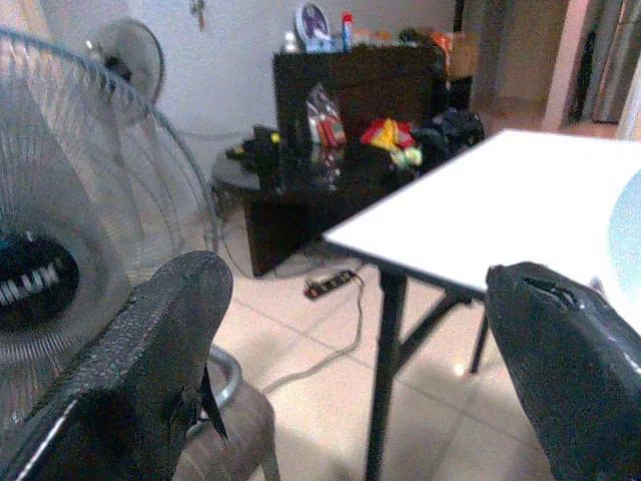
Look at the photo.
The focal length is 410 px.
From this vantage point, how far off is the point at [169, 264]?
Its depth is about 0.084 metres.

Camera distance of the point at [543, 372]?
I'd say 0.076 metres.

Judging from the image, how far is the point at [426, 447] from the point at [169, 264]?
That's roughly 0.966 metres.

how far the point at [197, 310] from the point at [559, 354]
About 0.066 metres apart.

